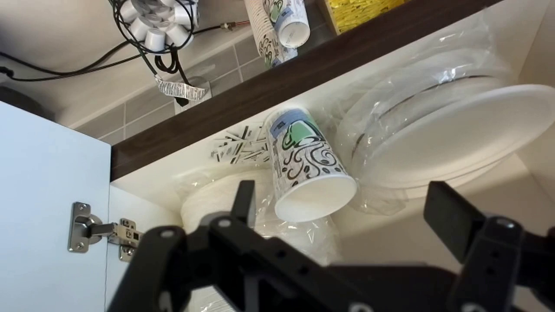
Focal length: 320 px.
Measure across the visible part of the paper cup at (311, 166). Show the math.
Real size ~ 12.3 cm
Edge pixels: (305, 110), (318, 217)
Size in pixels = sqrt((318 - 305)**2 + (217 - 110)**2) = 108 px
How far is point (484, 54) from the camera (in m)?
0.320
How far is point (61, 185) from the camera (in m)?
0.347
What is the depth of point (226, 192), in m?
0.434
